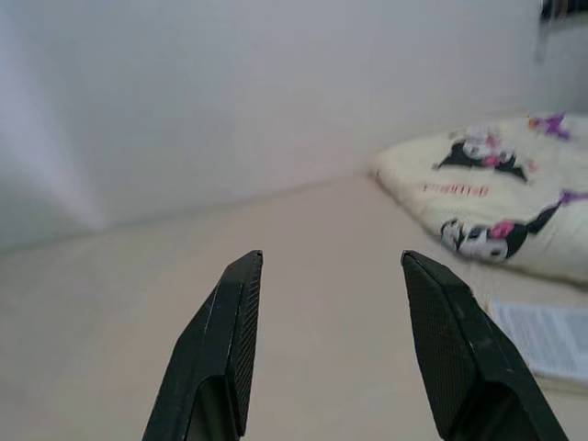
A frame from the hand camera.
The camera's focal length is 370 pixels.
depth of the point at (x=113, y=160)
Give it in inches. 36 inches.
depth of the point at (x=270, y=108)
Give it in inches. 36 inches.
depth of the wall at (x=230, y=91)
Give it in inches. 35 inches.
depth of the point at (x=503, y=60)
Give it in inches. 39 inches.
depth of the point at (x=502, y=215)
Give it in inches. 26 inches.
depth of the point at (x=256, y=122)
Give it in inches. 36 inches.
